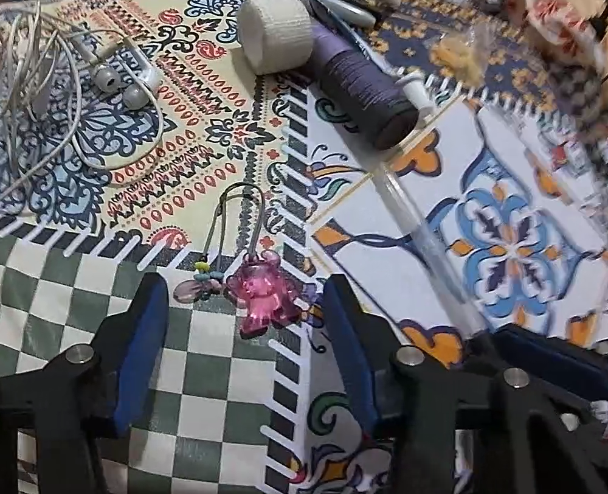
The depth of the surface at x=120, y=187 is 13.3 cm.
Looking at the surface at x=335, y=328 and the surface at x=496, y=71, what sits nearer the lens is the surface at x=335, y=328.
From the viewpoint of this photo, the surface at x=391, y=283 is 14.3 cm away.
